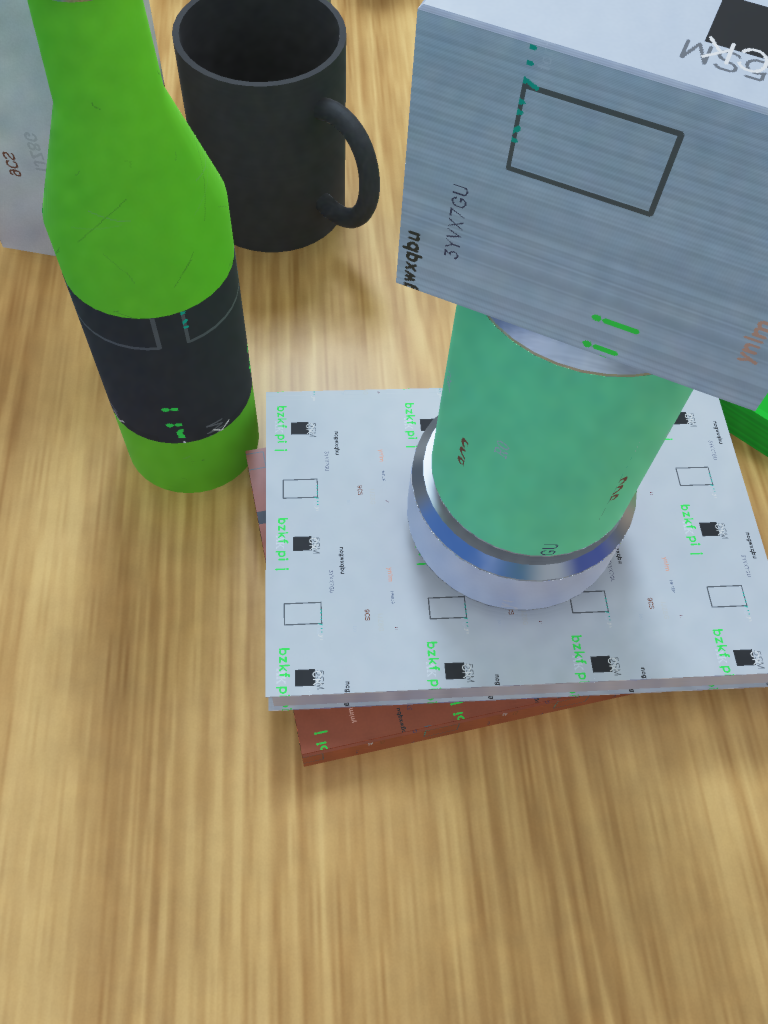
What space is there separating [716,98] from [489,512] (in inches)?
6.28

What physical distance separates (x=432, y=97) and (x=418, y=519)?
0.177 meters

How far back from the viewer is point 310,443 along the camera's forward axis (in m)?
0.380

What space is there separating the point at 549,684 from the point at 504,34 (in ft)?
0.768

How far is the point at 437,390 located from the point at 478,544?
0.331ft

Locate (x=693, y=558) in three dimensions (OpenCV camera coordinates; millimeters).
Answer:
(124, 19, 361)

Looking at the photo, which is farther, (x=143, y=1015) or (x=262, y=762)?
(x=262, y=762)

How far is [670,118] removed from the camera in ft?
0.542

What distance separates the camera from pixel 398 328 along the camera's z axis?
455mm

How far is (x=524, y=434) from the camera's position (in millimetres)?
256

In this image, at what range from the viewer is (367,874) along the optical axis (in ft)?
1.075

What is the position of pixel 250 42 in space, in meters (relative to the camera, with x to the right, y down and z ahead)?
(-0.067, -0.236, 0.453)

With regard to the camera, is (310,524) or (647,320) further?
(310,524)

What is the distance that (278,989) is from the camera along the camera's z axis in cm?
30.8

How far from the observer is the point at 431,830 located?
336 mm

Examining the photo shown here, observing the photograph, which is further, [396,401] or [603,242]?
[396,401]

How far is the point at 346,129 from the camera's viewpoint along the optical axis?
0.405 metres
